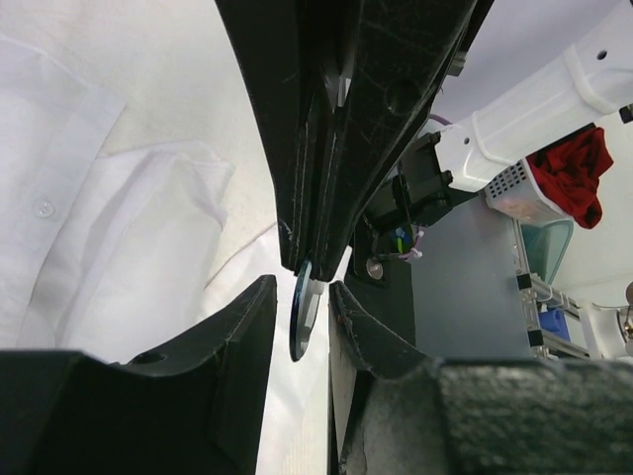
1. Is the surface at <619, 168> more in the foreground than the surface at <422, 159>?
No
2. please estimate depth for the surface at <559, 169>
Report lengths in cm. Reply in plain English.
From the lens, the surface at <559, 169> is about 78.9 centimetres away.
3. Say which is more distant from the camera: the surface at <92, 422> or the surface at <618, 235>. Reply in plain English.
Comparing the surface at <92, 422> with the surface at <618, 235>, the object at greater depth is the surface at <618, 235>.
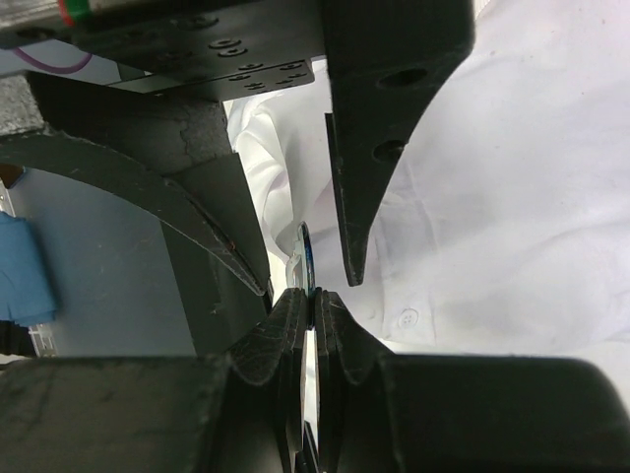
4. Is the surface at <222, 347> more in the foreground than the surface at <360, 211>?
No
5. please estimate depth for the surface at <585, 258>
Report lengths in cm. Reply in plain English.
From the lens, the surface at <585, 258> is about 21.2 centimetres away.
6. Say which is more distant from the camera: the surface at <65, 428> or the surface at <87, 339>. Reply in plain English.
Comparing the surface at <65, 428> with the surface at <87, 339>, the object at greater depth is the surface at <87, 339>.
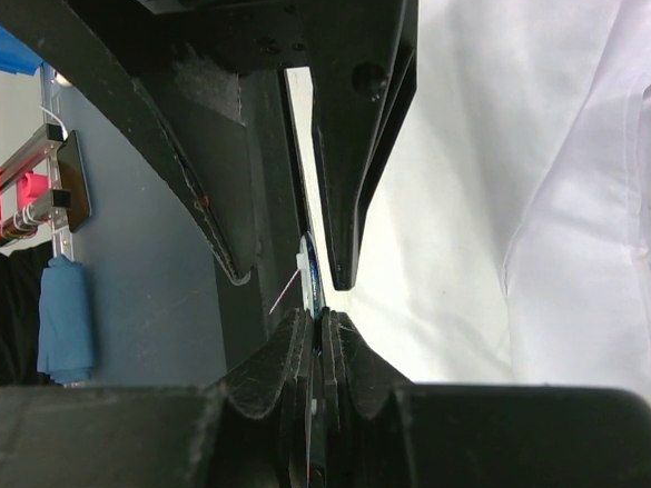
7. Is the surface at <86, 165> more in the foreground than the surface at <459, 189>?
No
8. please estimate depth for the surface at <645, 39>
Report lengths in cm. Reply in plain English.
From the lens, the surface at <645, 39> is about 20.7 centimetres away.
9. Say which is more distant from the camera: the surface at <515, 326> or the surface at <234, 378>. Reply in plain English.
Comparing the surface at <515, 326> with the surface at <234, 378>, the object at greater depth is the surface at <515, 326>.
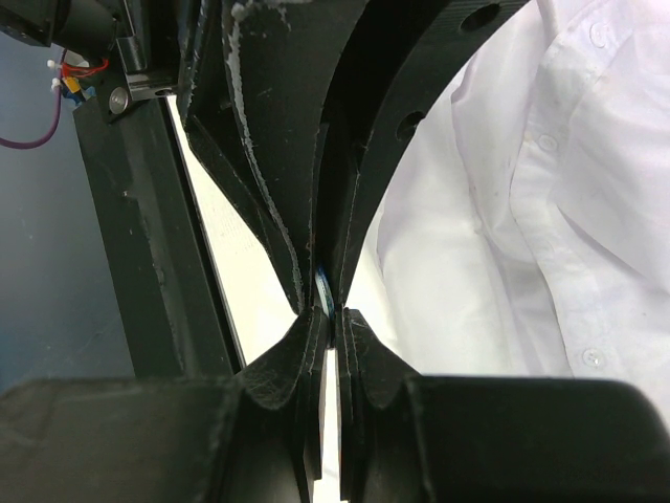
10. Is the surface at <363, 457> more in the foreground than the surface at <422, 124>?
Yes
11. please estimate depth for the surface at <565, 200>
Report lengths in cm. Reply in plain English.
From the lens, the surface at <565, 200> is about 26.9 centimetres away.
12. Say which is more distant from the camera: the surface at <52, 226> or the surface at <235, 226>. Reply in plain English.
Comparing the surface at <52, 226> with the surface at <235, 226>, the object at greater depth is the surface at <52, 226>.
